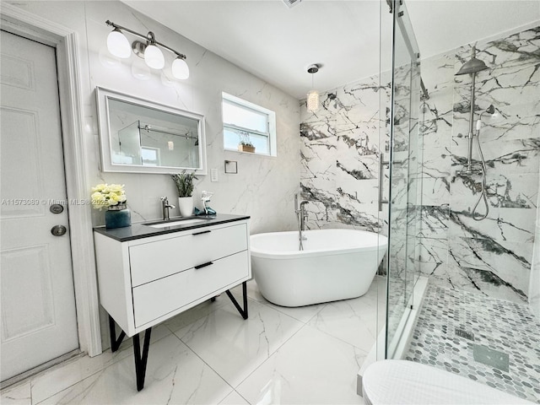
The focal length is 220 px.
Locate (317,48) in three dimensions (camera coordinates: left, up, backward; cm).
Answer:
(-44, 141, -201)

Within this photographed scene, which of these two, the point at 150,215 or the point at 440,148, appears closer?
the point at 150,215

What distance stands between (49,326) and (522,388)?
8.70ft

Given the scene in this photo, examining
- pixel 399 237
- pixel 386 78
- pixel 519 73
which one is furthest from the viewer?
pixel 519 73

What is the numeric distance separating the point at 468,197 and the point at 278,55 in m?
2.24

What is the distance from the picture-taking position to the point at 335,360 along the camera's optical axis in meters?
1.34

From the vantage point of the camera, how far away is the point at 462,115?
2.04 meters

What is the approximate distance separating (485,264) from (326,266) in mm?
1510

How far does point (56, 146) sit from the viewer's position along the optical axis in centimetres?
134

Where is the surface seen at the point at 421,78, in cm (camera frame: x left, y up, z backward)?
(-141, 116, -204)

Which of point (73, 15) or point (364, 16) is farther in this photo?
point (364, 16)

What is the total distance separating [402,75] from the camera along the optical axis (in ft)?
4.55

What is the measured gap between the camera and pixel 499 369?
1.24m

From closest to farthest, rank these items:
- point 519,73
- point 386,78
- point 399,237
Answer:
point 386,78 → point 399,237 → point 519,73

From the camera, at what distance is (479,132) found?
1.96 metres

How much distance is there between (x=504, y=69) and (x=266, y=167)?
7.51 ft

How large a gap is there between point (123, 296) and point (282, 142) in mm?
2330

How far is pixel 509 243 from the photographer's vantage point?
74.6 inches

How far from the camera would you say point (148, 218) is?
1.64 m

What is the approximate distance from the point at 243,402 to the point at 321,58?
2724 mm

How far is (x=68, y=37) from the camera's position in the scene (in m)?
1.27

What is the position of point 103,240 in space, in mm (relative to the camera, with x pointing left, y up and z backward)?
(968, -218, -1271)
